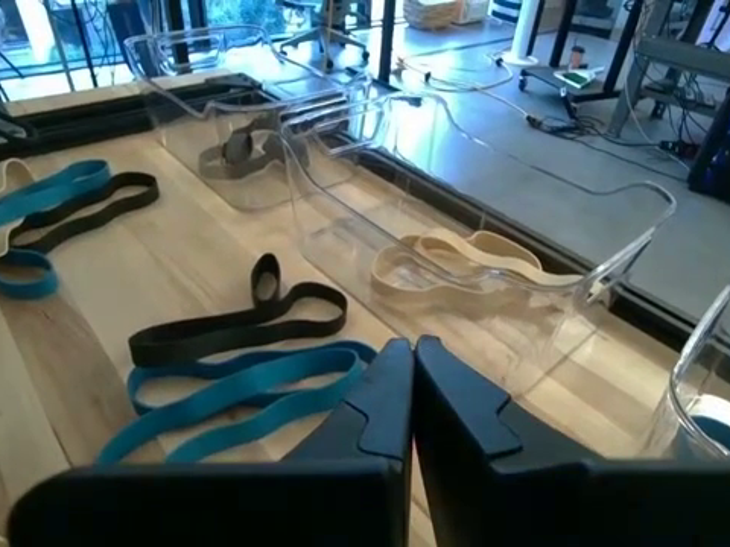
<question>the depth at the point at (513, 58) in mm? Answer in a sentence.</question>
<answer>Relative to the camera, the point at (513, 58) sits at a depth of 3833 mm.</answer>
<question>Give me the depth of the point at (87, 94). Answer in mm. Answer in a sentence.</question>
<answer>Relative to the camera, the point at (87, 94) sits at a depth of 636 mm.</answer>
<question>Which object lies further away from the lens, the point at (53, 52) or the point at (679, 275)? Answer in a sentence.</question>
<answer>Out of the point at (53, 52) and the point at (679, 275), the one further from the camera is the point at (53, 52).</answer>
<question>Measure the straight-line distance from the point at (385, 363) to the point at (84, 129). Answer in mm. Answer in a sentence.</question>
<answer>The estimated distance from the point at (84, 129) to the point at (385, 363) is 598 mm.</answer>
<question>How far from the camera would you say the point at (428, 240) is in mm? Answer in a sentence.</question>
<answer>Measured from the camera, the point at (428, 240) is 411 mm away.</answer>
<question>The point at (53, 52) from the point at (679, 275), distance in mm? Answer in a sentence.</question>
<answer>The point at (679, 275) lies at a distance from the point at (53, 52) of about 3656 mm.</answer>
<question>Tell me how far into the scene the point at (84, 129) sits, measured from the camera. Answer in mm. Answer in a sentence.</question>
<answer>The point at (84, 129) sits 559 mm from the camera.</answer>
<question>The point at (385, 363) is how far from the camera in mm? Answer in a sentence.</question>
<answer>The estimated depth of the point at (385, 363) from the camera is 88 mm.</answer>
